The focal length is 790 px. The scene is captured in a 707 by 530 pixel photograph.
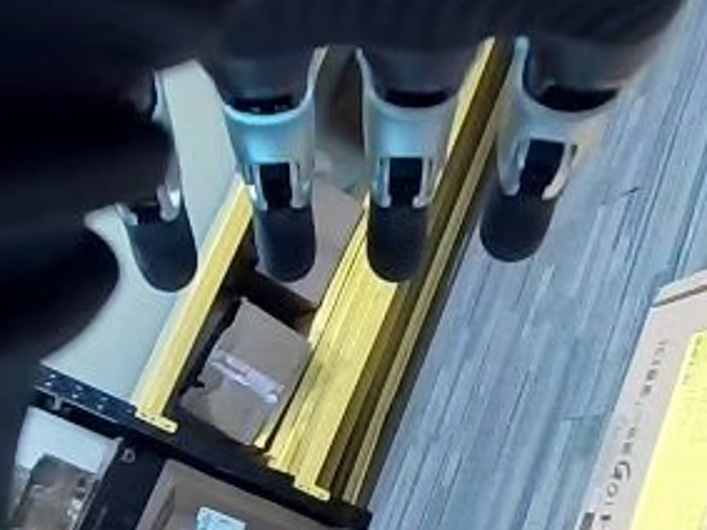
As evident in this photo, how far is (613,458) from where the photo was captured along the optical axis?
1.007 feet

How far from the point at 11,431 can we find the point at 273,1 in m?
0.050

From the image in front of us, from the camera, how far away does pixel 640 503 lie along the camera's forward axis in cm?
27.9

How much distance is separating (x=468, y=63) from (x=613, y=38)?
18 mm

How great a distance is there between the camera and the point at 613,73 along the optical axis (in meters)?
0.118

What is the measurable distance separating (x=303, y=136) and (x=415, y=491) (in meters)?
1.202

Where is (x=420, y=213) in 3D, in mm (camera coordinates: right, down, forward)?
(12, -9, 158)

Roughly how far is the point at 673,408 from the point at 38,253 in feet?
0.902

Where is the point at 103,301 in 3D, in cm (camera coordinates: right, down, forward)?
(-2.3, 0.3, 7.1)

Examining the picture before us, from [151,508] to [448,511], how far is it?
619 mm

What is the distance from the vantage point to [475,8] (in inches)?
3.52

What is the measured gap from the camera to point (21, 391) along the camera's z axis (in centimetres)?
6.6

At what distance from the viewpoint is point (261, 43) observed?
0.096 m

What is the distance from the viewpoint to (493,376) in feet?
4.139

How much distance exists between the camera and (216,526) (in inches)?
59.18

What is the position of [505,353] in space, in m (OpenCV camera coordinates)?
(0.237, 0.143, 1.263)

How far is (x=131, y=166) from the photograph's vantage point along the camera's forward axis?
0.068 m
